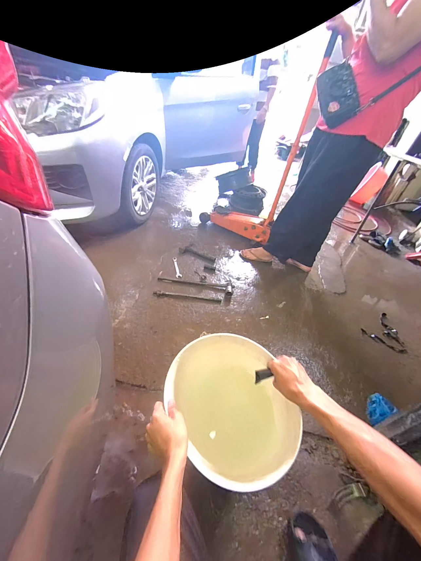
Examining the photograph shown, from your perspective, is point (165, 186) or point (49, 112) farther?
point (165, 186)

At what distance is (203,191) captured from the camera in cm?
243.7

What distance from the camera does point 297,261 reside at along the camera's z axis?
61.08 inches

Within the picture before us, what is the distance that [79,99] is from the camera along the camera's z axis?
1076 mm

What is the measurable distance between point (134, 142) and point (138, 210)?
1.426ft

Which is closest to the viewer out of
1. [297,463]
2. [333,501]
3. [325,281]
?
[333,501]

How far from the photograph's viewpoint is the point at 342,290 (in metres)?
1.460

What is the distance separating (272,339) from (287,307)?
0.858 ft

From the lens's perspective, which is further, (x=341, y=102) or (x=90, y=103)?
(x=90, y=103)

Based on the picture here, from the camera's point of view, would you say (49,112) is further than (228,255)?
No

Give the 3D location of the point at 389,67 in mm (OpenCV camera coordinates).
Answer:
(641, -764, 822)

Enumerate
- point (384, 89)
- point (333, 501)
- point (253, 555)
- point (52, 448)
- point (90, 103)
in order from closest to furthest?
point (52, 448)
point (253, 555)
point (333, 501)
point (384, 89)
point (90, 103)

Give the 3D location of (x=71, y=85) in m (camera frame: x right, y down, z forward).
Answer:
(-0.626, -0.878, 1.031)

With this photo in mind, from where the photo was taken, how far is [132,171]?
143.1 cm

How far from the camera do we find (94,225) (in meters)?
1.434

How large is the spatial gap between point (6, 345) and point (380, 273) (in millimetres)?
2181

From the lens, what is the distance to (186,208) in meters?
2.100

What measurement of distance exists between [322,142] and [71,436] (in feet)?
4.355

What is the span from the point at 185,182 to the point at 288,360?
93.75 inches

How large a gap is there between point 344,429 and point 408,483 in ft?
0.308

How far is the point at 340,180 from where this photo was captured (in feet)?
3.695

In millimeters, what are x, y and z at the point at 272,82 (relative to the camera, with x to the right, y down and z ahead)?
(572, -1829, 2116)

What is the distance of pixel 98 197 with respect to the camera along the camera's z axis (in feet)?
4.200
